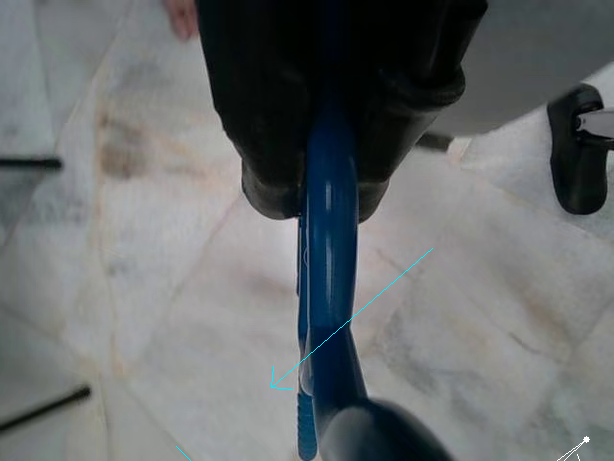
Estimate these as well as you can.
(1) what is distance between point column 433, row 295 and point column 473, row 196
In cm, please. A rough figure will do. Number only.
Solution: 17
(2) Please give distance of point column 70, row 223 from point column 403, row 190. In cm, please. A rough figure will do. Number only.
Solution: 60
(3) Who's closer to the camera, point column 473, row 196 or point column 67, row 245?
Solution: point column 473, row 196
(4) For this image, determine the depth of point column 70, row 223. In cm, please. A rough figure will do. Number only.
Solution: 71
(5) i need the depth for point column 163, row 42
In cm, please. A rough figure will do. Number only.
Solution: 68
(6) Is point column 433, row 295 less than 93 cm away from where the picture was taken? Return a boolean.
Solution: True
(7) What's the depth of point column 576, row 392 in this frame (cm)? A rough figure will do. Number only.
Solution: 62
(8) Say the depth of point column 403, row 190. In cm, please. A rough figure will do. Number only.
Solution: 62
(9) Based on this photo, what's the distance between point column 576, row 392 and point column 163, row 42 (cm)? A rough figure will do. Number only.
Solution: 92
